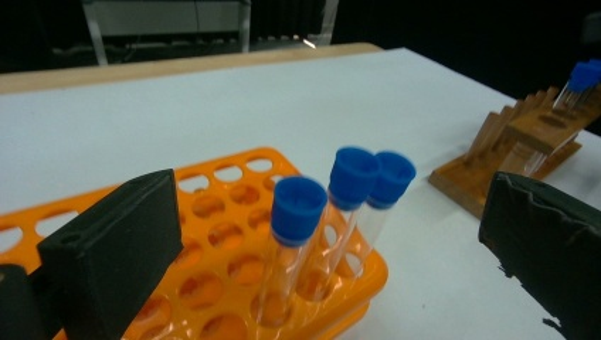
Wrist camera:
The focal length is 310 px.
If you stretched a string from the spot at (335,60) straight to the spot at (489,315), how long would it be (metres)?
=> They're about 0.442m apart.
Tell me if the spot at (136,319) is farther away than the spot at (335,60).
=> no
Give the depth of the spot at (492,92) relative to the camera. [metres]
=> Close to 0.524m.
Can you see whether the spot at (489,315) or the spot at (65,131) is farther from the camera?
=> It's the spot at (65,131).
